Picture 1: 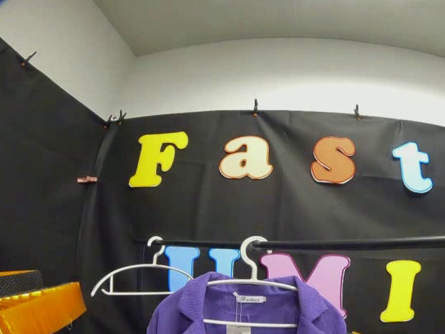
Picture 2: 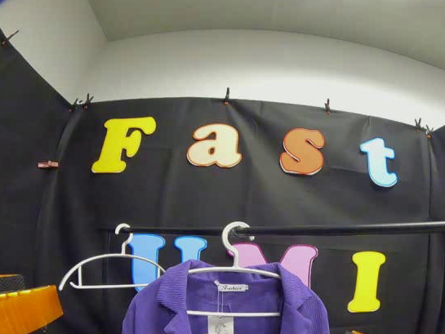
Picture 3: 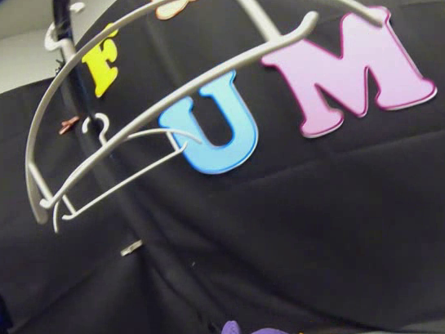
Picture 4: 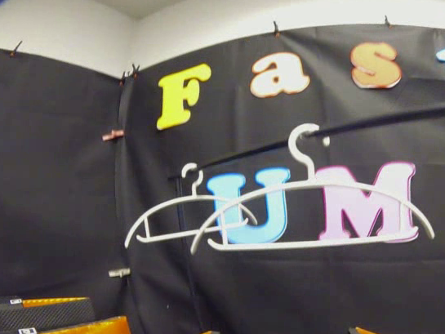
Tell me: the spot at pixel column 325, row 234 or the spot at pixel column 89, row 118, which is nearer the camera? the spot at pixel column 325, row 234
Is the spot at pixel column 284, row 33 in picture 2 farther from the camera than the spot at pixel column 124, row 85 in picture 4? yes
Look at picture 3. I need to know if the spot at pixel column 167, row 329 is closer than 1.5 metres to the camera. yes
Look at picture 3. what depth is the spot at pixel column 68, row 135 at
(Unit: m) around 1.10 metres
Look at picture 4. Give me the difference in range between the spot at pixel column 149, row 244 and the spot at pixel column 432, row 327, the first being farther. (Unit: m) around 0.54 metres
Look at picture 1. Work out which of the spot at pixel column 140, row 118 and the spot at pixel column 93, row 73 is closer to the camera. the spot at pixel column 140, row 118
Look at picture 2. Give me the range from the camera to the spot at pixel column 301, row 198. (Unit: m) around 1.01 metres
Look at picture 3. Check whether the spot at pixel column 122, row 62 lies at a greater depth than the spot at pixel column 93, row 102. no
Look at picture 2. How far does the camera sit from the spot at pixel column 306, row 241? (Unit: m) around 0.92 metres
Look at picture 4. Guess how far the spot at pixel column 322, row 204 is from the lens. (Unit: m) around 0.80 metres
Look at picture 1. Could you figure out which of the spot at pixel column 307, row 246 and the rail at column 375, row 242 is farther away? the spot at pixel column 307, row 246
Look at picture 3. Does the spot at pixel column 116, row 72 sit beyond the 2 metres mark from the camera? no
